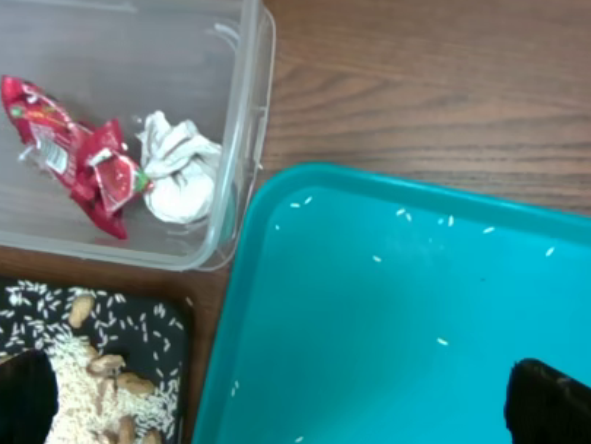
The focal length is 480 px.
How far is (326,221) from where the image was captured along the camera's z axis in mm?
324

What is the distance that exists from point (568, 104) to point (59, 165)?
0.352 m

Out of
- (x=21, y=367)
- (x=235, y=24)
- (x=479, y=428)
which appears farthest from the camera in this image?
(x=235, y=24)

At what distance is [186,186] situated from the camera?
11.92 inches

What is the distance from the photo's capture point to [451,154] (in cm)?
32.2

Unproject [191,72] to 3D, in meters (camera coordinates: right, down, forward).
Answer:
(-0.075, -0.108, 0.338)

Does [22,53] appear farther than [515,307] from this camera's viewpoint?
Yes

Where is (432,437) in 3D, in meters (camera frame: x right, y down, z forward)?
(0.089, 0.139, 0.311)

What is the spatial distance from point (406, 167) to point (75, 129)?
0.214 m

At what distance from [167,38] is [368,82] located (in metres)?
0.150

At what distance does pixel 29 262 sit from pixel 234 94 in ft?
0.734

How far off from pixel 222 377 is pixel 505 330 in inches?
7.38

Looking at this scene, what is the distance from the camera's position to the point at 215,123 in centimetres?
33.4

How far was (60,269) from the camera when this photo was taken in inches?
13.53

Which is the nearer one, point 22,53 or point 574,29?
point 574,29

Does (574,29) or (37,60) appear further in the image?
(37,60)

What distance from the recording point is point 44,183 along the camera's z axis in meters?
0.345

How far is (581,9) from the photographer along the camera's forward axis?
1.040ft

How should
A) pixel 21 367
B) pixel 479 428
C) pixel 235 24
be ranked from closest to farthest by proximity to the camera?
pixel 21 367 < pixel 479 428 < pixel 235 24

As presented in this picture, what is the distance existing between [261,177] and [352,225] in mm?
71

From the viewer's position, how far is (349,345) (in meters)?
0.319

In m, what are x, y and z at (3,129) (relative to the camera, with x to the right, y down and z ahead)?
(-0.222, -0.070, 0.350)

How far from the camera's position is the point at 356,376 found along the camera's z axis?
317mm
